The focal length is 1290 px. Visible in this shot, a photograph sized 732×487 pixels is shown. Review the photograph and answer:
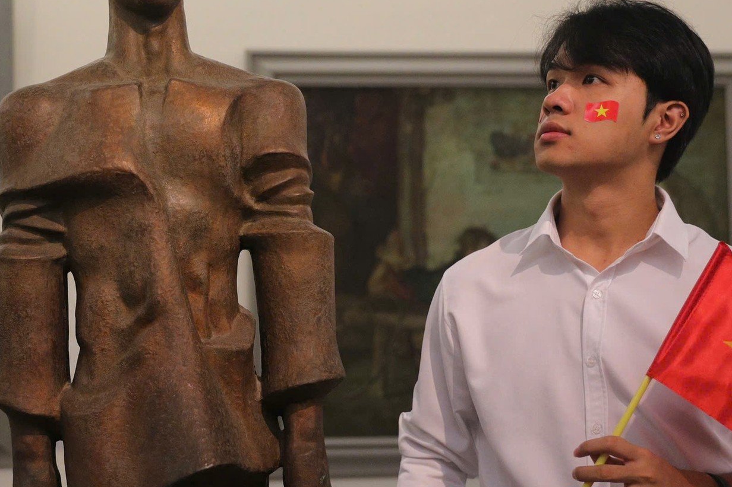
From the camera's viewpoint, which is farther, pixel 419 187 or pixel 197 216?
pixel 419 187

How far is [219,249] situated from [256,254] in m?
0.08

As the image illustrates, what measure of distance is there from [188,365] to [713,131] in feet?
9.05

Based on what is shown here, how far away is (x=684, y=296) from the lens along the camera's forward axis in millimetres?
2512

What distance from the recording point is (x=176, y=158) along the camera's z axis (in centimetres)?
263

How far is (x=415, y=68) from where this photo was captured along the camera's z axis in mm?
4544

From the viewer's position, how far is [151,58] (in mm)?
2747

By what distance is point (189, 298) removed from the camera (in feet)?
8.62

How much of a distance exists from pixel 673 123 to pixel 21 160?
4.42 ft

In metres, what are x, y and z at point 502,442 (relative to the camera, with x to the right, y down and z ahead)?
(0.26, 0.39, 2.52)

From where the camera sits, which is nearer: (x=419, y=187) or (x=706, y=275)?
(x=706, y=275)

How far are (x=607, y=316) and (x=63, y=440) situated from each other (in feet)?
3.69

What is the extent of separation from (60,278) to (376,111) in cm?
211

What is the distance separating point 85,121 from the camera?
103 inches

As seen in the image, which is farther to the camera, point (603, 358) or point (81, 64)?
point (81, 64)

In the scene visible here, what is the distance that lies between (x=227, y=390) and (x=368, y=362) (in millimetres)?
2003

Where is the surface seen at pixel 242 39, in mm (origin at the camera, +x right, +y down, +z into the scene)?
(-436, -719, 4491)

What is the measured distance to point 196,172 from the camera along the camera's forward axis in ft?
8.65

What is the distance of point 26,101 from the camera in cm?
268

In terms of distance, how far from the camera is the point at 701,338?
7.60ft

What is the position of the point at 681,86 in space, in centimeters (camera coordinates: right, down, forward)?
(64, -32, 262)
